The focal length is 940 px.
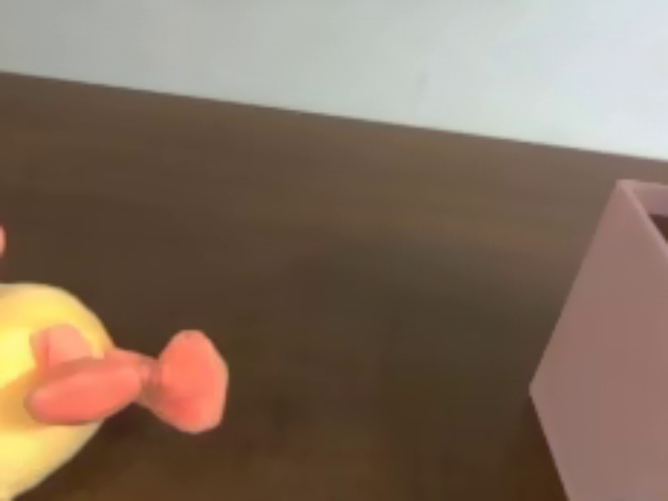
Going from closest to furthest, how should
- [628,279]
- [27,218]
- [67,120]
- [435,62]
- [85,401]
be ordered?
[85,401], [628,279], [27,218], [67,120], [435,62]

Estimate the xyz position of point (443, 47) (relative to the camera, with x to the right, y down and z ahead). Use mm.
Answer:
(66, -128, 618)

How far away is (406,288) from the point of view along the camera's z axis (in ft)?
1.554

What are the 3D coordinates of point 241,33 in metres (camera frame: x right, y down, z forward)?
(-0.060, -0.138, 0.598)

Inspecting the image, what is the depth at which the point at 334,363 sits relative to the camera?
0.409 m

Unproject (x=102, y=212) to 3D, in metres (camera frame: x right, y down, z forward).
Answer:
(-0.119, -0.019, 0.471)

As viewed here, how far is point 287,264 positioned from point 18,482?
0.672 feet

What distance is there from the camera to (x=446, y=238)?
20.55 inches

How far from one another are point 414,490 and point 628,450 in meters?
0.073

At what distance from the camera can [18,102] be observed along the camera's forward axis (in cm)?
56.0

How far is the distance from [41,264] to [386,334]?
0.160 meters

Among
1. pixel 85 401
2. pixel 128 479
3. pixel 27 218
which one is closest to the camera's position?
pixel 85 401

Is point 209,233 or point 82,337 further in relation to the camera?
point 209,233

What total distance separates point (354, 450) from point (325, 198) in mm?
196

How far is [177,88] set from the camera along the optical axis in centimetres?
61.3

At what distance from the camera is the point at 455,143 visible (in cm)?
63.4

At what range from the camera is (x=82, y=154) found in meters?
0.518

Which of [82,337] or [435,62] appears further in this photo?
[435,62]

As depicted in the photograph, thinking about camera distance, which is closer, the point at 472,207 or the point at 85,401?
the point at 85,401

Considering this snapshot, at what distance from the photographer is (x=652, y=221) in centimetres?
34.5

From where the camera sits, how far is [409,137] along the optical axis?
0.625 m

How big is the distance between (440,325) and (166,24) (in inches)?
10.72

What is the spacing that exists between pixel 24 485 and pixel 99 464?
3.7 centimetres
